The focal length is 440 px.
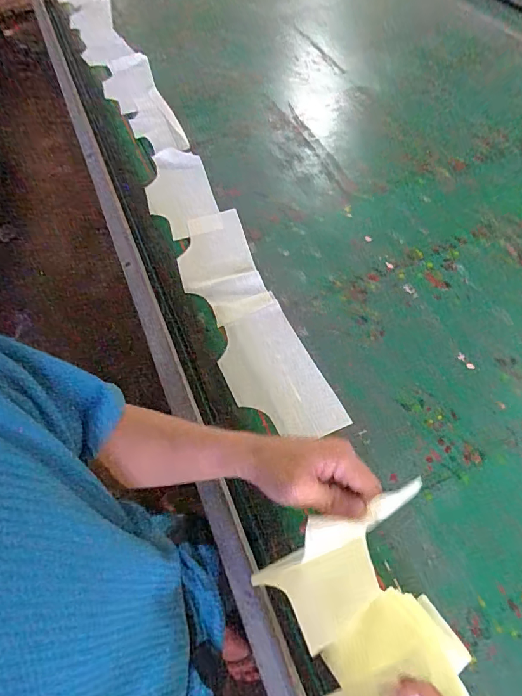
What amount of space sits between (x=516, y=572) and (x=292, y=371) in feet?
1.288

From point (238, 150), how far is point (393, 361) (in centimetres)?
64.4

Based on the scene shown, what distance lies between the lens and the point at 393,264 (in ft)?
2.533

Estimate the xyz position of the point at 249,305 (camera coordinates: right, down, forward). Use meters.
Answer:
(-0.019, -0.073, 0.754)

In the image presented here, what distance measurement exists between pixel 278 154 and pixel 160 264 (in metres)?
0.416

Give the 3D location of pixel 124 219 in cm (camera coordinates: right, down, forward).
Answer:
(-27.5, -25.9, 90.4)

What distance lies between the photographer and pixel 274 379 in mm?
700

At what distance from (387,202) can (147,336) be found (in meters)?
0.531

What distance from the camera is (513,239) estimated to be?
76.4cm

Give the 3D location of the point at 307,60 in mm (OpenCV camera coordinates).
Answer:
(130, -783, 1210)

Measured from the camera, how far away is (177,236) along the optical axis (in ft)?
2.857

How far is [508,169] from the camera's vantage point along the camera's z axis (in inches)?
34.35

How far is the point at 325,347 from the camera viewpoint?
27.99 inches

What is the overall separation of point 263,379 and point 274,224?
12.11 inches

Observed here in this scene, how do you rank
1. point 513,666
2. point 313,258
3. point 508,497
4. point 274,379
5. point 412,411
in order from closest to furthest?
point 513,666
point 508,497
point 412,411
point 274,379
point 313,258

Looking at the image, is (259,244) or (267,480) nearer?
(267,480)

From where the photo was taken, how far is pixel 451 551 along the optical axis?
1.700 ft

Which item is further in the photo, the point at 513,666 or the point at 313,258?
the point at 313,258

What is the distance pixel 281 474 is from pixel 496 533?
1.125ft

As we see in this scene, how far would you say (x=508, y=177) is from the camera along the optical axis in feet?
2.821

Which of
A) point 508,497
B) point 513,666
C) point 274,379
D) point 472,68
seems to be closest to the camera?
point 513,666

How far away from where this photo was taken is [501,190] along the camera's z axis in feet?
2.794
